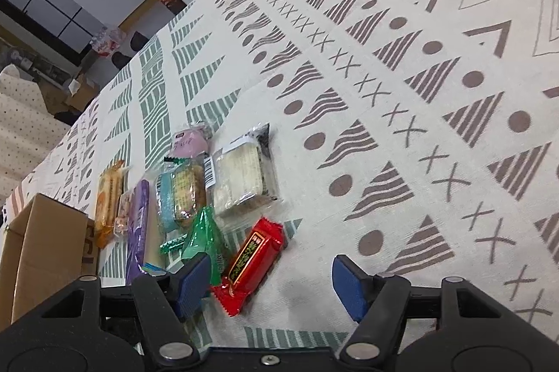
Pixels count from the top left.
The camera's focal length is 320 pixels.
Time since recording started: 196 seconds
Verify: width of the red bar near (251,259) > 1 centimeter? Return JSON.
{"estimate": true}
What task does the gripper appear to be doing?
It seems to be reaching toward a group of packaged snacks, perhaps to pick one up.
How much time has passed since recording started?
196 seconds
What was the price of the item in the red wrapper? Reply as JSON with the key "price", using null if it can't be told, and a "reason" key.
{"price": null, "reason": "The price can't be told from the photo."}
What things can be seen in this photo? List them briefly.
Wrapped snacks, cardboard box, patterned cloth, gripper jaws
What is the length of the red bar near (251,259) at its widest or tallest, whichever is longer (cm)? Return JSON.
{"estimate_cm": 6.8}
